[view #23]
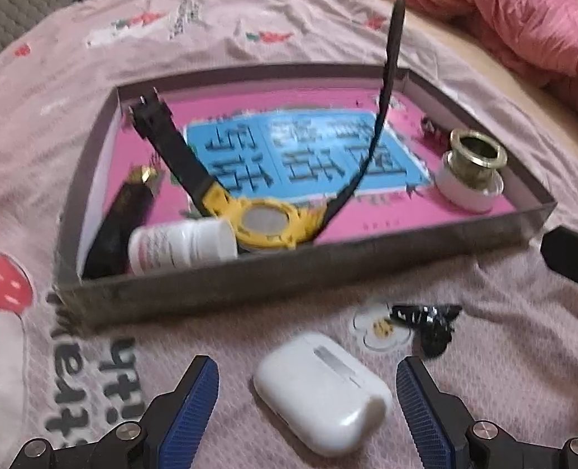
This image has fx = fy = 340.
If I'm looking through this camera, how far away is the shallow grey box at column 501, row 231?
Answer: 0.186 metres
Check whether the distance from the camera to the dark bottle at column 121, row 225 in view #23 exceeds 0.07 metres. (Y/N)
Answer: Y
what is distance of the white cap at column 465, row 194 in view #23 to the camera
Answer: 0.210 metres
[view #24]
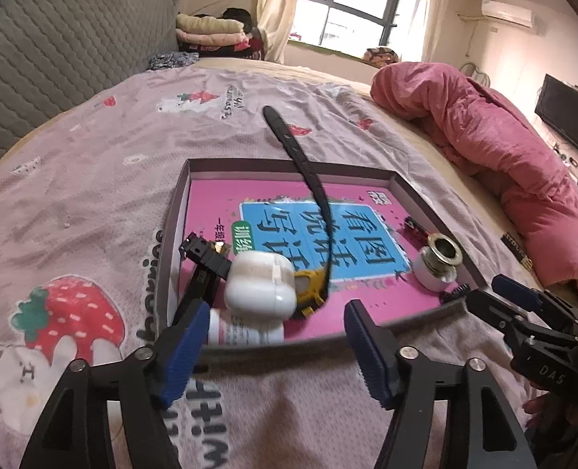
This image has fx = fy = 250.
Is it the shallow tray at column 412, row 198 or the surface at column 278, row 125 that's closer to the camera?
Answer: The surface at column 278, row 125
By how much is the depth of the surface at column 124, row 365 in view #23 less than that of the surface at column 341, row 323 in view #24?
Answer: 0.047 metres
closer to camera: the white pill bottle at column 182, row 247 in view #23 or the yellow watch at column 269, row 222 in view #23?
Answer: The white pill bottle
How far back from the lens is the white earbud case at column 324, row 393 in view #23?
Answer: 0.125 metres
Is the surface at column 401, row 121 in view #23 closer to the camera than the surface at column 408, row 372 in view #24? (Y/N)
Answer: N
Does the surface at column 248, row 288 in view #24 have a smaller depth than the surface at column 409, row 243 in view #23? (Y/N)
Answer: Y
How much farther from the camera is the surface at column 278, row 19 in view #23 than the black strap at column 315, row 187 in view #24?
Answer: 0.387 metres
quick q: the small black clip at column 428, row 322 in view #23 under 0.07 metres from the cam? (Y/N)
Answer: N
